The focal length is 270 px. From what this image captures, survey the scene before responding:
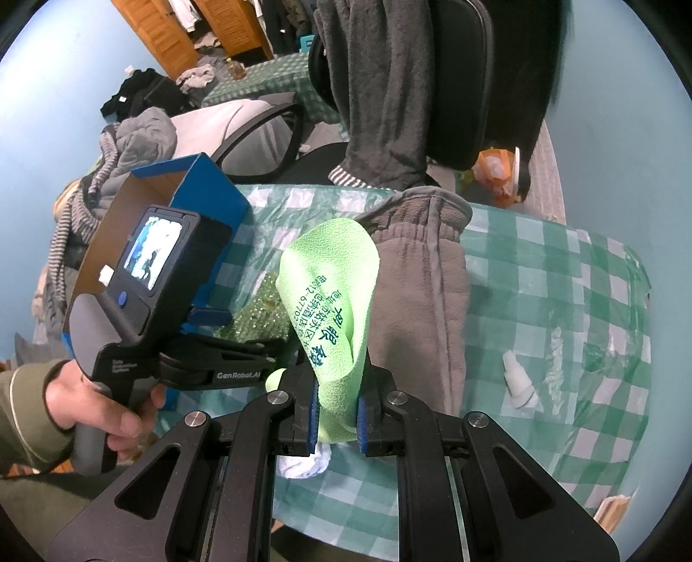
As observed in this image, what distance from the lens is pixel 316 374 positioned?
3.44 inches

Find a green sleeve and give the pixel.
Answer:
(22, 424)

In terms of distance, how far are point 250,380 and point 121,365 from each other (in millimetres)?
90

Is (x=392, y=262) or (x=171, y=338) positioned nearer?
(x=171, y=338)

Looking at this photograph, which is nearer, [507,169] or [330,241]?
[330,241]

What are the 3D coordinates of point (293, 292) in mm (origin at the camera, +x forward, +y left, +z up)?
(105, 17, -5)

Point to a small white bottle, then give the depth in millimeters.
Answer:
(519, 381), 178 millimeters

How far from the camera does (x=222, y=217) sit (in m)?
0.310

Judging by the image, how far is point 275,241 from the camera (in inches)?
12.39

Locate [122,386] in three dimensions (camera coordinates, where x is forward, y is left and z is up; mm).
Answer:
(98, 111, -56)

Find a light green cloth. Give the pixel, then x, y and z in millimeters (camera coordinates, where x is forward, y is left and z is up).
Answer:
[333,311], at (95, 0, -11)

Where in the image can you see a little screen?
(152, 247)

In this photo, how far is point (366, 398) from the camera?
3.17 inches

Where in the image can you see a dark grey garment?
(381, 87)

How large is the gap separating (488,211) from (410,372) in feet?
0.666

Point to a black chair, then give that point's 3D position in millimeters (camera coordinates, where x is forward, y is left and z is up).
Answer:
(459,78), at (298, -197, 319)

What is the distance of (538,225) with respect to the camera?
0.753ft

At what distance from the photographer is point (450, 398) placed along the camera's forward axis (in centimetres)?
15.3

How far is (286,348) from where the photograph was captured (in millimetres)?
236

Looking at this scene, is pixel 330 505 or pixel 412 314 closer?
pixel 412 314

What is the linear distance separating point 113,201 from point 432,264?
0.477m

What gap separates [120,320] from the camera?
0.371 feet

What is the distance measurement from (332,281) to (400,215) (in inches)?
4.06
